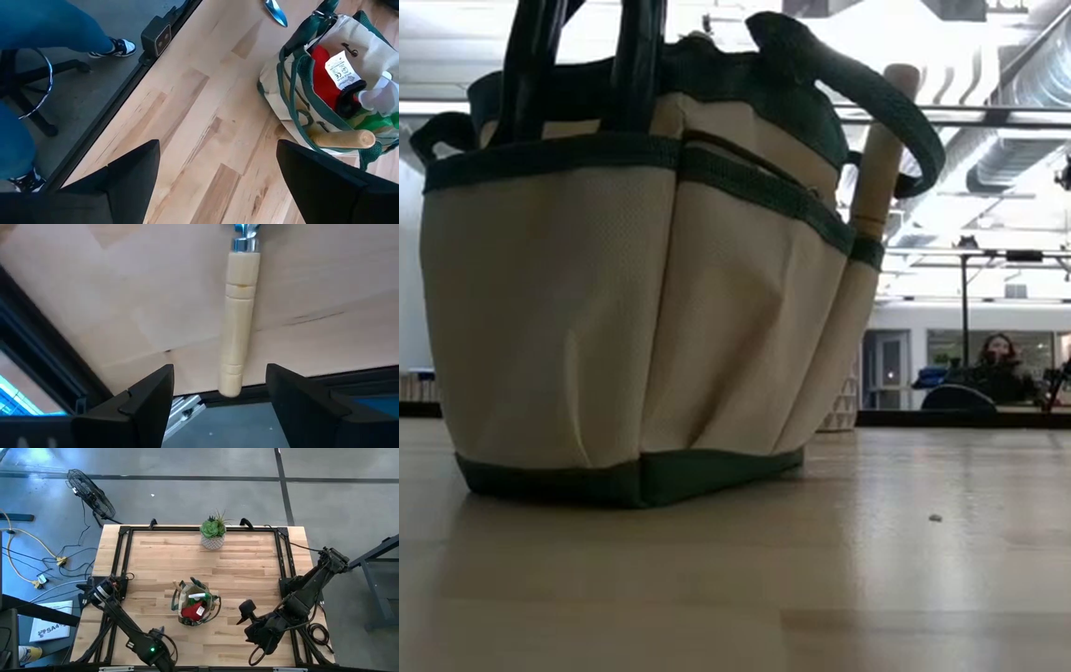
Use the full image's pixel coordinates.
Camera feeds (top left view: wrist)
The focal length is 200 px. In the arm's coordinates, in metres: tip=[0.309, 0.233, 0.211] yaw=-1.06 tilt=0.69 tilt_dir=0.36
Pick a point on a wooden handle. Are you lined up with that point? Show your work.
Wooden handle: at (342, 139)
Where the gripper would land, going straight down: (192, 167)
Gap right in the image ≈ 0.146 m
Gap up in the image ≈ 0.023 m
Image right, in the arm's axes = (cos(yaw), sin(yaw)) = (cos(-1.06), sin(-1.06)) = (0.489, -0.872)
Image up, in the arm's axes = (-sin(yaw), cos(yaw)) = (0.872, 0.489)
Move = gap right × image right + gap up × image up = 0.146 × (0.489, -0.872) + 0.023 × (0.872, 0.489) = (0.091, -0.116) m
Target = tip + move = (0.309, 0.233) + (0.091, -0.116) = (0.400, 0.117) m
Length of the move = √(0.091² + (-0.116)²) = 0.147 m
Lined up (within 0.02 m)? 0.147 ≥ 0.02, so no
